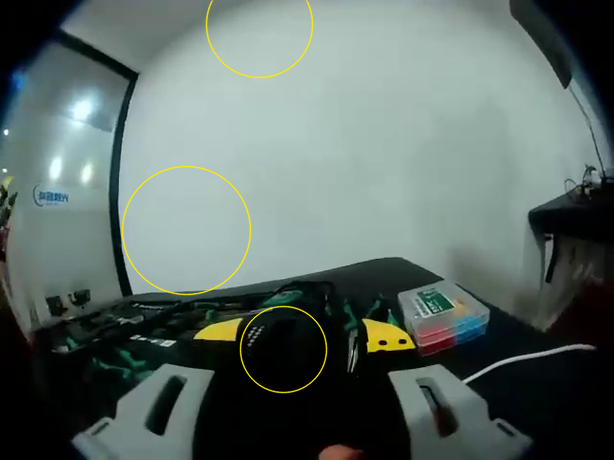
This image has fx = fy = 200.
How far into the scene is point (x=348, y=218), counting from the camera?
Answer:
23.3 in.
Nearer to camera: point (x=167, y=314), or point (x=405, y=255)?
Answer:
Point (x=167, y=314).
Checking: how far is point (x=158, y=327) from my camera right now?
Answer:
9.0 in.
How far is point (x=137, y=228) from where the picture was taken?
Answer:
29.3 in.
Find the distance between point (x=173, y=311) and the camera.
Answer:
12.1 in.
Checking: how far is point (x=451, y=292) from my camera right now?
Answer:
7.1 in.
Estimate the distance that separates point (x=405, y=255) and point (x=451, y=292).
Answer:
16.1 in.
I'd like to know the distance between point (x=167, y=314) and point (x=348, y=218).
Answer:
20.7 in.
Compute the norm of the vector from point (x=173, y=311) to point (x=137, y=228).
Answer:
28.8 in.
